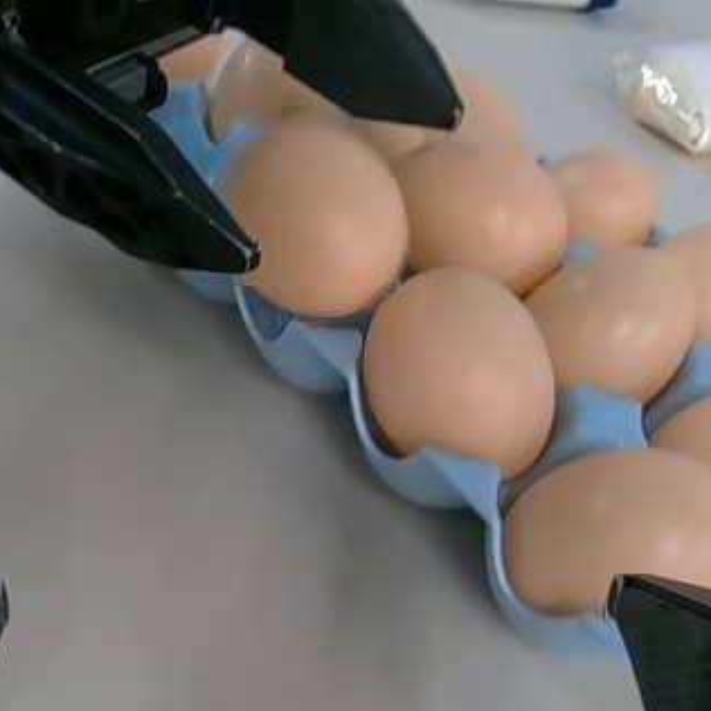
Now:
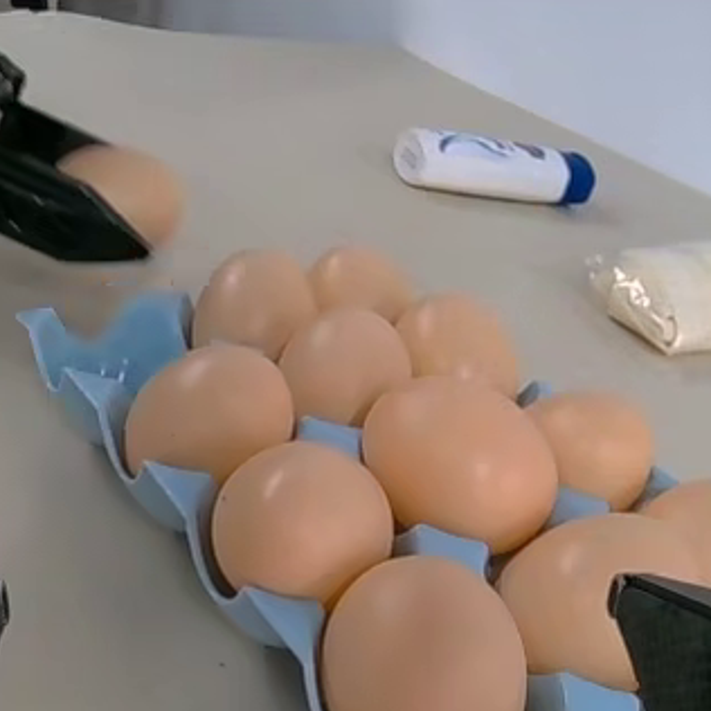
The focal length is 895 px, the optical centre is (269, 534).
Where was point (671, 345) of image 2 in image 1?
[697, 143]
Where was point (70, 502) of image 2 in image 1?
[123, 270]
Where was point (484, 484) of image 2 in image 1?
[511, 228]
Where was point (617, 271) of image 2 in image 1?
[645, 69]
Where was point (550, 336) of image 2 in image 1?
[574, 134]
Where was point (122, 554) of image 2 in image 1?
[174, 313]
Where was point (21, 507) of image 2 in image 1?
[78, 273]
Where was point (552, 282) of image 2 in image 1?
[577, 85]
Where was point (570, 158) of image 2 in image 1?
out of view
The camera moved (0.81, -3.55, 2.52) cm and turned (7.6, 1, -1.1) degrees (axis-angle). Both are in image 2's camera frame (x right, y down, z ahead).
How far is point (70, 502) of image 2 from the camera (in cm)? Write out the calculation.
Same point in image 1: (123, 270)
Lens distortion: small
With the camera's turn undone = (123, 270) rotated by (-7.6, -1, 1.1) degrees = (115, 392)
Parallax in y = 392 - 502 = -110 px
Pixels from centre = 392 - 534 = -142 px
Depth = (focal length * move down - pixels from centre * move ahead) / parallax = (895 * (-3.55) - (-142) * 2.52) / (-110) = (-3177.25 - (-357.84)) / (-110) = -2819.41 / (-110) = 25.6 cm
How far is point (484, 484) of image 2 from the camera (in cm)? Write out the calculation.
Same point in image 1: (511, 228)
Lens distortion: small
With the camera's turn undone = (511, 228) rotated by (-7.6, -1, 1.1) degrees = (491, 361)
Parallax in y = 361 - 484 = -123 px
Pixels from centre = 361 - 534 = -173 px
Depth = (focal length * move down - pixels from centre * move ahead) / parallax = (895 * (-3.55) - (-173) * 2.52) / (-123) = (-3177.25 - (-435.96)) / (-123) = -2741.29 / (-123) = 22.3 cm
